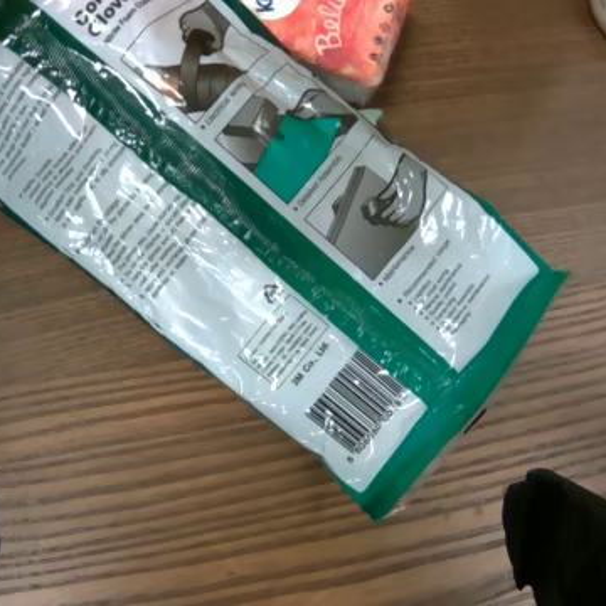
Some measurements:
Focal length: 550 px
[INFO] depth reading for the barcode: 9 inches.
